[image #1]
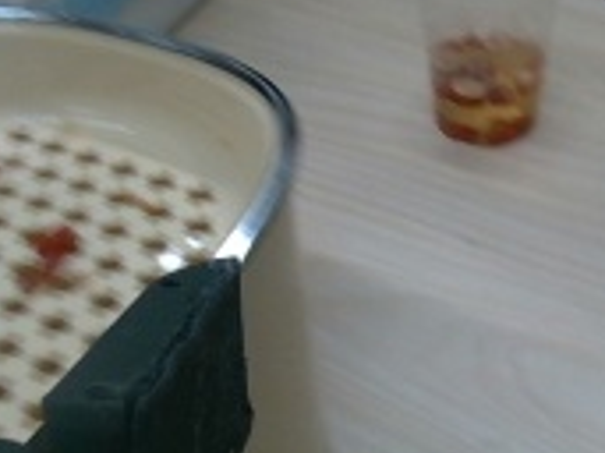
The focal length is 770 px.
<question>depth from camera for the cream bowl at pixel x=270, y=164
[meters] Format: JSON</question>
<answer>{"result_m": 0.167}</answer>
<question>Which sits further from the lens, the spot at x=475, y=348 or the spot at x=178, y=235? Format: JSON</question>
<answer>{"result": "spot at x=475, y=348"}</answer>
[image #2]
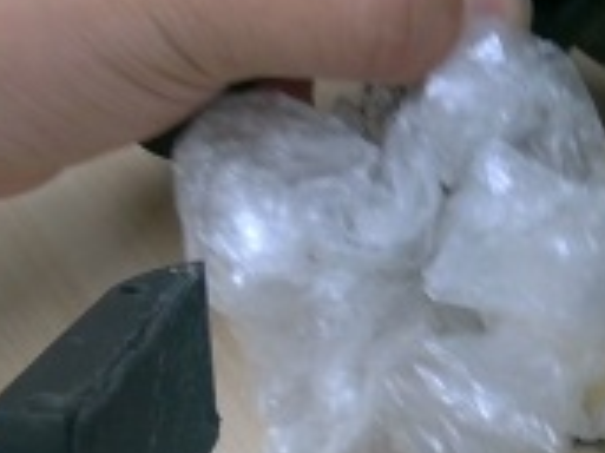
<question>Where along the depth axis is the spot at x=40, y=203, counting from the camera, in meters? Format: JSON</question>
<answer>{"result_m": 0.226}</answer>
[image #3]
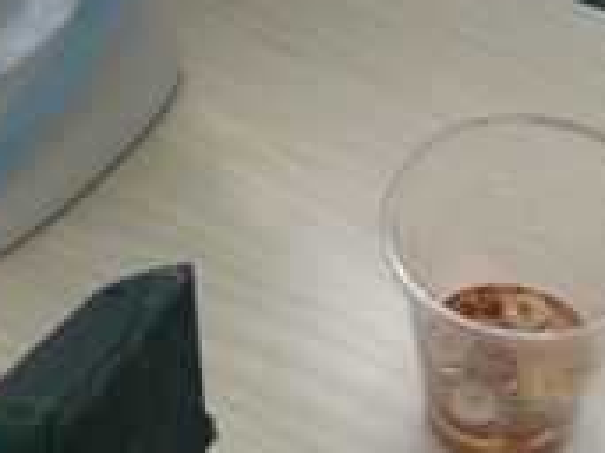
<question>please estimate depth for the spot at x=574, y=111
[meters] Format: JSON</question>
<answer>{"result_m": 0.334}</answer>
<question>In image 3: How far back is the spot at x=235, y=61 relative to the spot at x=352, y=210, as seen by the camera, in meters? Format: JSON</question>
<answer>{"result_m": 0.073}</answer>
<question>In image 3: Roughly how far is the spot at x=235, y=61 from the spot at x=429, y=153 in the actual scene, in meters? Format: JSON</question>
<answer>{"result_m": 0.209}</answer>
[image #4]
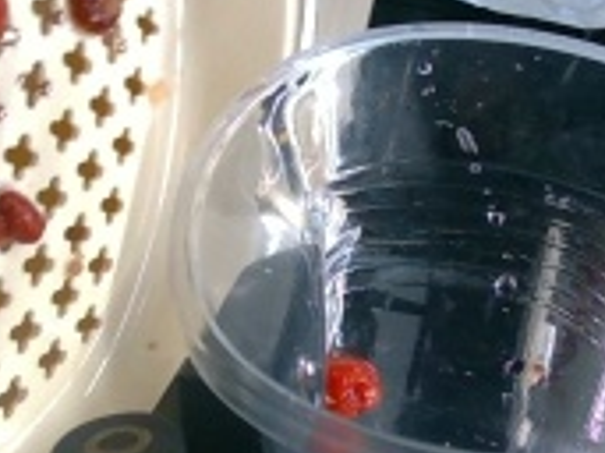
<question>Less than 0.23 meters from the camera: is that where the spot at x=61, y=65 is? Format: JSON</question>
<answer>{"result": true}</answer>
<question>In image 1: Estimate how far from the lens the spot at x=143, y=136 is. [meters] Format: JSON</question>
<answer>{"result_m": 0.214}</answer>
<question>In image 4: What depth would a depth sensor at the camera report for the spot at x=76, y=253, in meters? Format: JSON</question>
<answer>{"result_m": 0.158}</answer>
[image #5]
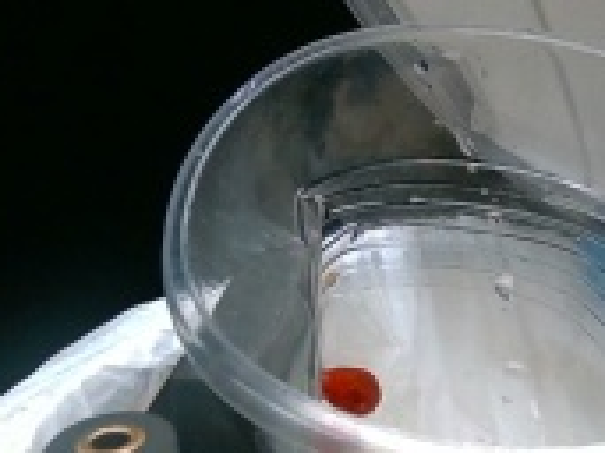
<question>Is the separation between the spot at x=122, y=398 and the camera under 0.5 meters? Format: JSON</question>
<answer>{"result": true}</answer>
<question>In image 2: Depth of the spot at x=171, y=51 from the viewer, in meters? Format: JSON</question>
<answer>{"result_m": 0.125}</answer>
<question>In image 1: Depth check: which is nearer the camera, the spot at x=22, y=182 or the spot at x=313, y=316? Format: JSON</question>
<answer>{"result": "spot at x=22, y=182"}</answer>
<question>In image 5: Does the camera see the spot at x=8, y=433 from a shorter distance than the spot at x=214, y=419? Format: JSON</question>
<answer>{"result": false}</answer>
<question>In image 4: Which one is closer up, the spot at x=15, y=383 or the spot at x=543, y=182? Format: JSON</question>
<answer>{"result": "spot at x=543, y=182"}</answer>
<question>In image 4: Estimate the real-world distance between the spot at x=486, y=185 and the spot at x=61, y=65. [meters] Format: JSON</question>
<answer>{"result_m": 0.079}</answer>
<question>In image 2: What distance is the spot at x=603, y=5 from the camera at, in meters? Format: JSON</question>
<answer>{"result_m": 0.136}</answer>
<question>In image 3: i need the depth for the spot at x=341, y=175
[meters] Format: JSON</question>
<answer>{"result_m": 0.326}</answer>
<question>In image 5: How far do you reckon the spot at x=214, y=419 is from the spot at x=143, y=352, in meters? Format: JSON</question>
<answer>{"result_m": 0.149}</answer>
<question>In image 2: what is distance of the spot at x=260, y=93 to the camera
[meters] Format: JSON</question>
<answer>{"result_m": 0.143}</answer>
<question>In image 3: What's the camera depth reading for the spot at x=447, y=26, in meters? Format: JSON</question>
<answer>{"result_m": 0.386}</answer>
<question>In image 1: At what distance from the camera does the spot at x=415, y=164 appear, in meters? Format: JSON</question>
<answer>{"result_m": 0.347}</answer>
